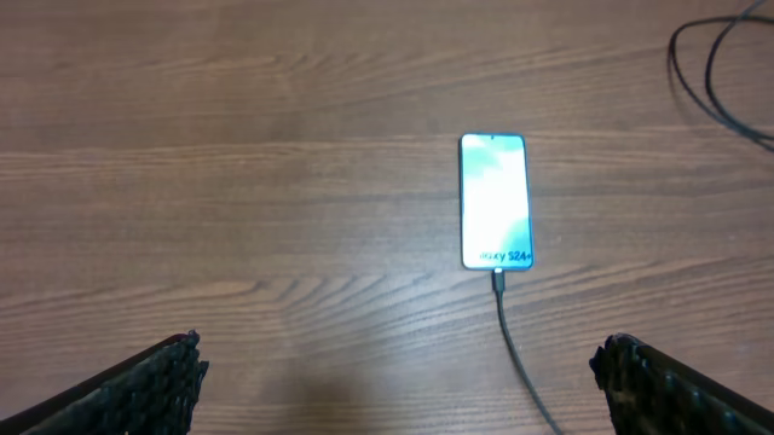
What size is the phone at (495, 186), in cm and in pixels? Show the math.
Physical size ≈ 15.6 cm
Endpoints: (494, 132), (497, 267)
Size in pixels = √((497 - 494)² + (267 - 132)²) = 135 px
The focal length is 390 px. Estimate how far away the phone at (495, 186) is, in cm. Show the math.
Depth = focal length · physical size / size in pixels = 390 · 15.6 / 135 = 45.1 cm
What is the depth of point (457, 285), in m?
0.417
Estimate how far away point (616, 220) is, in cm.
44.2
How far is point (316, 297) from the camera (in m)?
0.411
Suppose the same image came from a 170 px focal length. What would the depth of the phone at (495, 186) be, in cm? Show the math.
Depth = focal length · physical size / size in pixels = 170 · 15.6 / 135 = 19.6 cm
